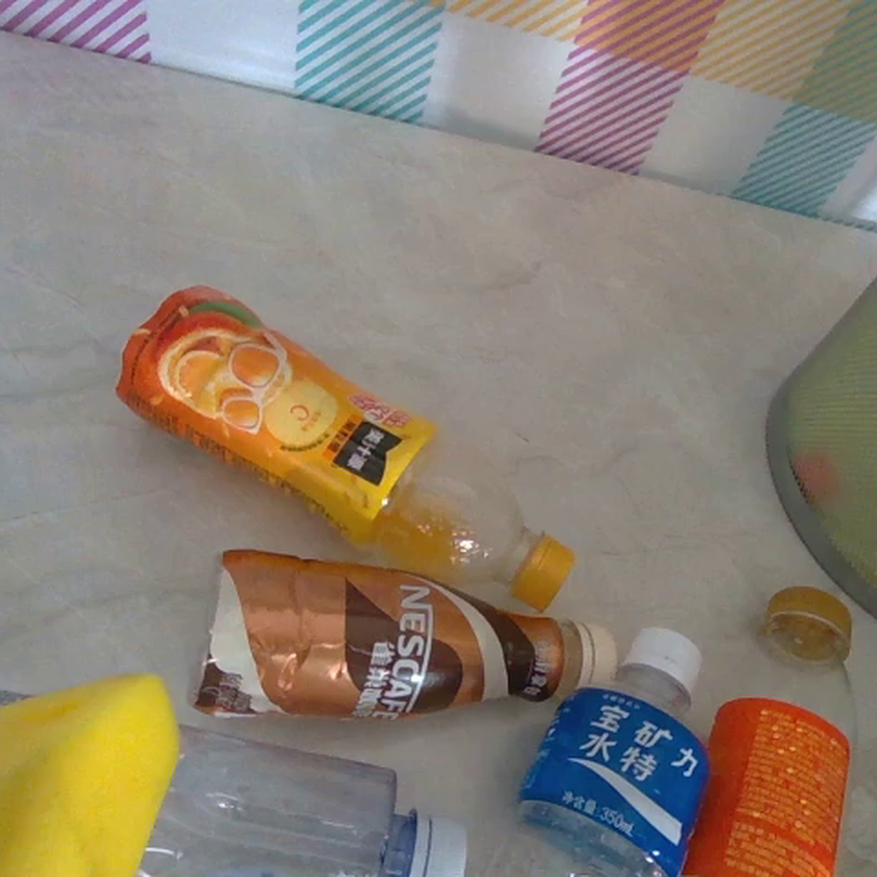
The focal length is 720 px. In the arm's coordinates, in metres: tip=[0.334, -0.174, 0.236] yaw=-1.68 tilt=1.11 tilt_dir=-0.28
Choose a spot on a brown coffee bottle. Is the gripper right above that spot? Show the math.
Brown coffee bottle: pixel (382, 640)
Spot straight below the gripper: (352, 856)
Error right in the picture ≈ 0.000 m
Error up in the picture ≈ 0.065 m
Picture right, in the arm's axes = (cos(yaw), sin(yaw)) = (cos(-1.68), sin(-1.68)) = (-0.109, -0.994)
Picture up, in the arm's axes = (-sin(yaw), cos(yaw)) = (0.994, -0.109)
Move = error right · picture right + error up · picture up = 0.000 · (-0.109, -0.994) + 0.065 · (0.994, -0.109) = (0.065, -0.007) m
Target = tip + move = (0.334, -0.174) + (0.065, -0.007) = (0.399, -0.181) m
Length of the move = √(0.065² + (-0.007)²) = 0.065 m
Lined up (within 0.02 m)? 0.065 ≥ 0.02, so no
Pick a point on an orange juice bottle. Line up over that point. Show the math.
Orange juice bottle: pixel (282, 412)
Spot straight below the gripper: (352, 856)
Error right in the picture ≈ -0.051 m
Error up in the picture ≈ 0.153 m
Picture right, in the arm's axes = (cos(yaw), sin(yaw)) = (cos(-1.68), sin(-1.68)) = (-0.109, -0.994)
Picture up, in the arm's axes = (-sin(yaw), cos(yaw)) = (0.994, -0.109)
Move = error right · picture right + error up · picture up = -0.051 · (-0.109, -0.994) + 0.153 · (0.994, -0.109) = (0.158, 0.034) m
Target = tip + move = (0.334, -0.174) + (0.158, 0.034) = (0.492, -0.140) m
Length of the move = √(0.158² + 0.034²) = 0.162 m
Already lined up (within 0.02 m)? 0.162 ≥ 0.02, so no
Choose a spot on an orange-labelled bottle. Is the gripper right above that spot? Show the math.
Orange-labelled bottle: pixel (775, 777)
Spot straight below the gripper: (352, 856)
Error right in the picture ≈ 0.152 m
Error up in the picture ≈ 0.030 m
Picture right, in the arm's axes = (cos(yaw), sin(yaw)) = (cos(-1.68), sin(-1.68)) = (-0.109, -0.994)
Picture up, in the arm's axes = (-sin(yaw), cos(yaw)) = (0.994, -0.109)
Move = error right · picture right + error up · picture up = 0.152 · (-0.109, -0.994) + 0.030 · (0.994, -0.109) = (0.013, -0.154) m
Target = tip + move = (0.334, -0.174) + (0.013, -0.154) = (0.347, -0.328) m
Length of the move = √(0.013² + (-0.154)²) = 0.155 m
Lined up (within 0.02 m)? 0.155 ≥ 0.02, so no
